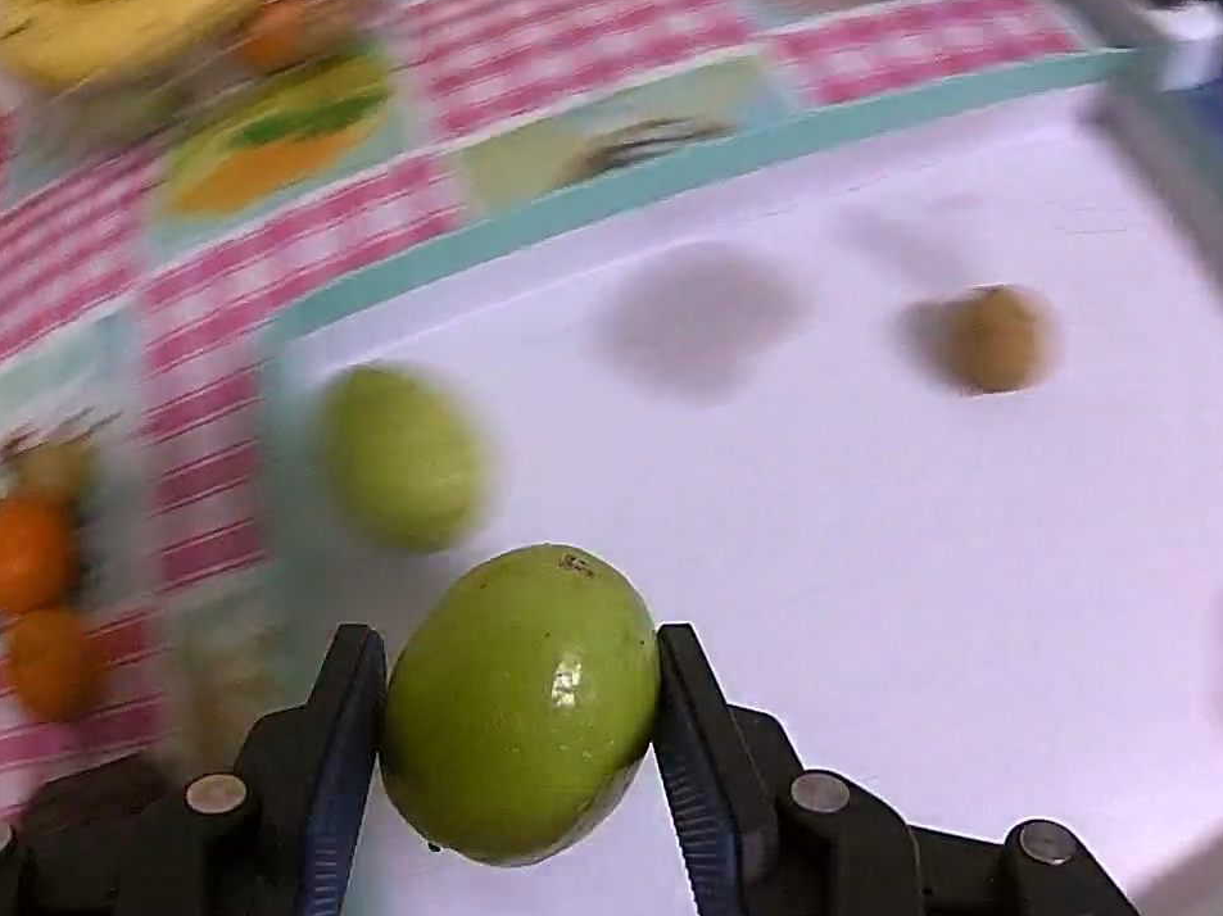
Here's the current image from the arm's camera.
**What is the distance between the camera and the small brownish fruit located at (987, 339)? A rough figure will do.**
About 0.17 meters

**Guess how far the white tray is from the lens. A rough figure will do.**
About 0.16 meters

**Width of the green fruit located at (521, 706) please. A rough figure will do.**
About 0.04 meters

